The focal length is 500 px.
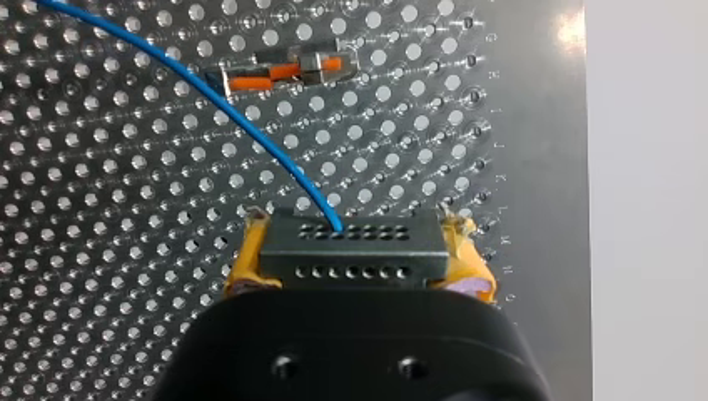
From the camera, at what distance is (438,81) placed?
313mm

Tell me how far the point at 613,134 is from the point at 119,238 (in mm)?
333

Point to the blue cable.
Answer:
[224,102]

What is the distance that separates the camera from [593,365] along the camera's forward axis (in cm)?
37.0

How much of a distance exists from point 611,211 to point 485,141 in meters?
0.100

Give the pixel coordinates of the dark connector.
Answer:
[351,239]

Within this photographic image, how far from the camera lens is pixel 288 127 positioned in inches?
13.04

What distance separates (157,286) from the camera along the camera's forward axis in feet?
1.161

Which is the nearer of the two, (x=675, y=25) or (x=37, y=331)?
(x=675, y=25)

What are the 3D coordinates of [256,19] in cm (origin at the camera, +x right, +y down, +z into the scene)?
(-6.1, -12.0, 31.1)

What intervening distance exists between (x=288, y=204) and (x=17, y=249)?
0.638 feet

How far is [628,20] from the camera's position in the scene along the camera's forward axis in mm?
303

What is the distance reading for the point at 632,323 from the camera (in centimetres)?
36.1

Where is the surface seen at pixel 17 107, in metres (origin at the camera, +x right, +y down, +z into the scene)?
(-0.214, -0.067, 0.319)

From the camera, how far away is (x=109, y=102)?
0.313 metres

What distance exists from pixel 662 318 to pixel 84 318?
0.414 m

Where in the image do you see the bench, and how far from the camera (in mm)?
[101, 251], 347 mm

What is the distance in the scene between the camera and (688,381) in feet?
1.223
